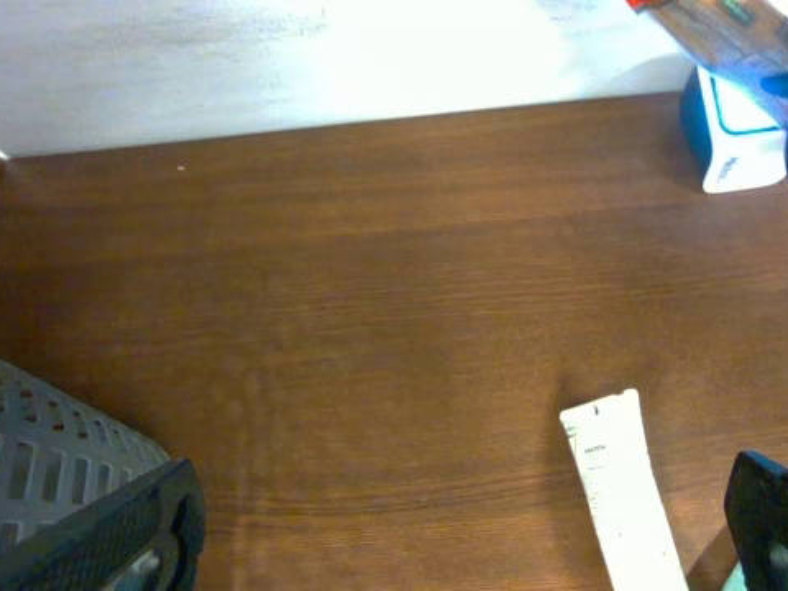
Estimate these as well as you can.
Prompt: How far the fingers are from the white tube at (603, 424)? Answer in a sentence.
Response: From the fingertips, the distance to the white tube comes to 371 mm.

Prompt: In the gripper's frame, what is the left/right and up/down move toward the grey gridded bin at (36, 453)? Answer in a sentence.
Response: The sideways and vertical offset from the gripper's axis to the grey gridded bin at (36, 453) is 225 mm to the left and 123 mm down.

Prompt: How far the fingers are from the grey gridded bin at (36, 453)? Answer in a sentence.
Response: From the fingertips, the distance to the grey gridded bin comes to 292 mm.

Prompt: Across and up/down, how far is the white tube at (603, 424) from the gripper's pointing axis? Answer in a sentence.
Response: To line the gripper up with the white tube at (603, 424) in its own frame, it should move 111 mm to the right and 217 mm down.

